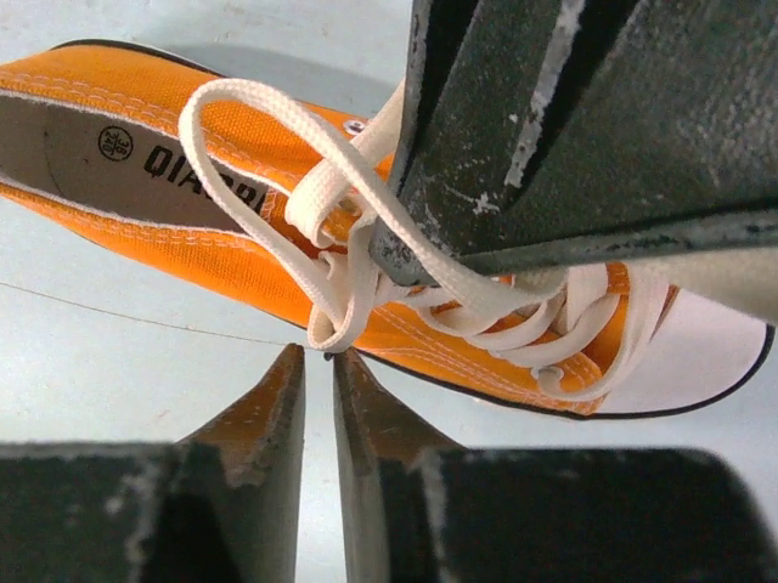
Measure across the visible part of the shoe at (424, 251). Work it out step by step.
Physical span ~ 22.6 cm
Endpoints: (22, 59), (725, 395)
Span in the image = sqrt((725 - 22)**2 + (395 - 59)**2) = 779 px
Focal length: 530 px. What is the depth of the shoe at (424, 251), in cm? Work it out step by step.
Distance from the camera = focal length * physical span / span in the image = 530 * 22.6 / 779 = 15.4 cm
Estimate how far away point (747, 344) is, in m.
0.159
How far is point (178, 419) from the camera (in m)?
0.219
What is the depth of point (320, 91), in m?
0.181
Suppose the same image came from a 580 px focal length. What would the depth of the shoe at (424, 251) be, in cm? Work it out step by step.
Distance from the camera = focal length * physical span / span in the image = 580 * 22.6 / 779 = 16.8 cm
